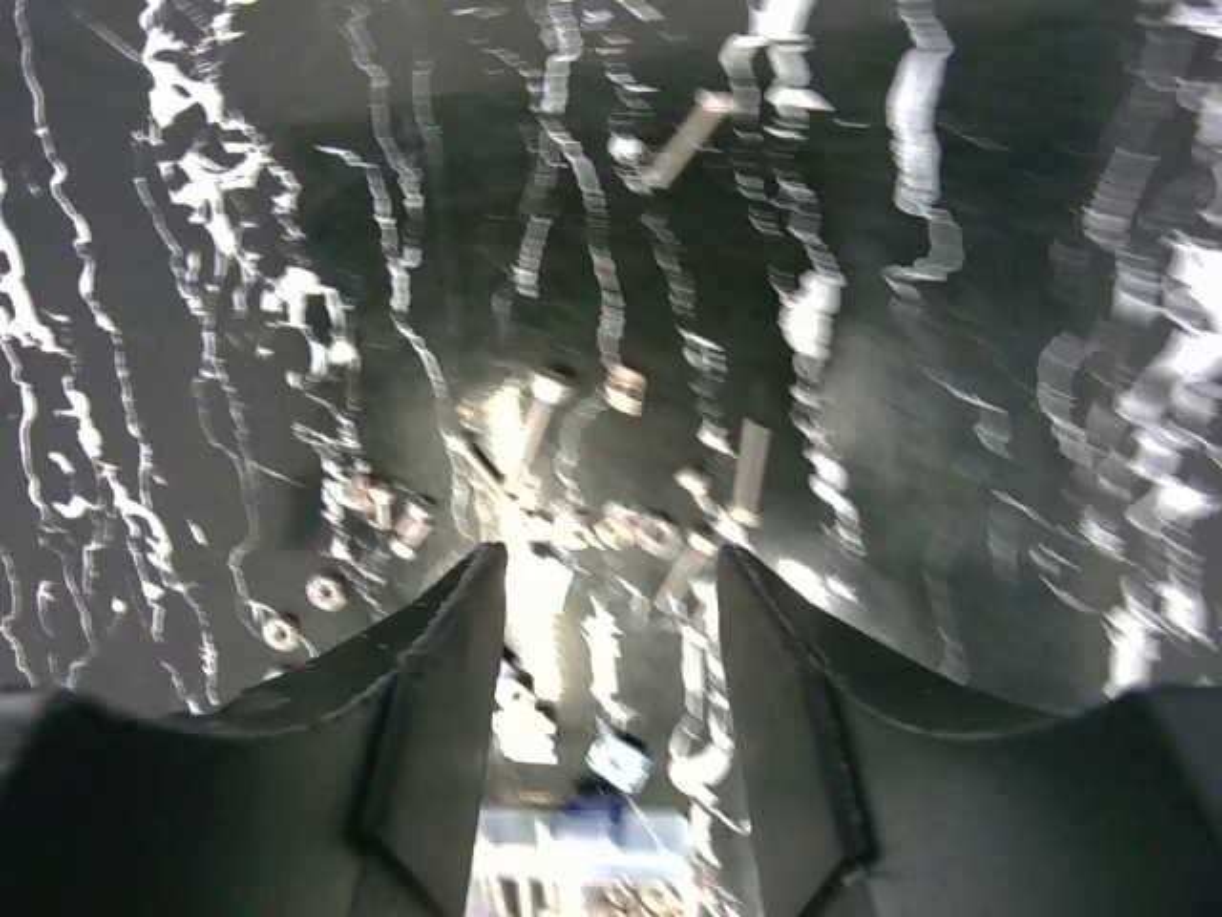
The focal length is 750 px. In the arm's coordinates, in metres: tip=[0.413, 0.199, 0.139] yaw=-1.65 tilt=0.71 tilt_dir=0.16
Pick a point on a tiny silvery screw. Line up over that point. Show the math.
Tiny silvery screw: at (548, 390)
Going straight down, the gripper lands at: (684, 455)
Offset right in the picture ≈ -0.050 m
Offset up in the picture ≈ 0.024 m
Picture right, in the arm's axes = (cos(yaw), sin(yaw)) = (cos(-1.65), sin(-1.65)) = (-0.079, -0.997)
Picture up, in the arm's axes = (-sin(yaw), cos(yaw)) = (0.997, -0.079)
Move = offset right × picture right + offset up × picture up = -0.050 × (-0.079, -0.997) + 0.024 × (0.997, -0.079) = (0.028, 0.048) m
Goal = tip + move = (0.413, 0.199) + (0.028, 0.048) = (0.441, 0.247) m
Length of the move = √(0.028² + 0.048²) = 0.056 m
Lined up before moving (within 0.02 m)? 0.056 ≥ 0.02, so no
